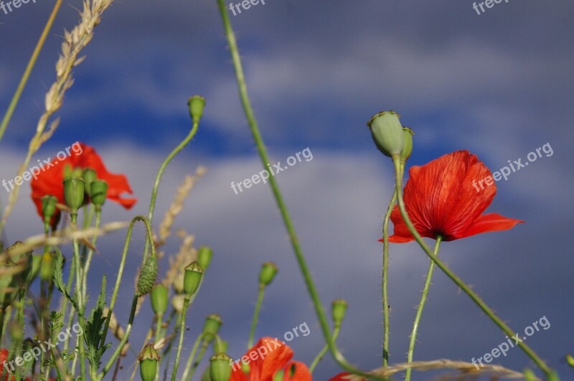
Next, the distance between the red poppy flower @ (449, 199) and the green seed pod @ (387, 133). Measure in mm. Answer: 135 mm
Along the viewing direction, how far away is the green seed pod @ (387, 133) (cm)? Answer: Roughly 37.6 cm.
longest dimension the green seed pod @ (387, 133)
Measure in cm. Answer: Probably 1.7 cm.
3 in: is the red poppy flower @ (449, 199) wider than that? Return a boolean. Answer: false
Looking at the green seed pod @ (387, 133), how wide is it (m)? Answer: 0.012 m wide.
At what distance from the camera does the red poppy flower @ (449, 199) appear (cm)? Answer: Its depth is about 50.2 cm.
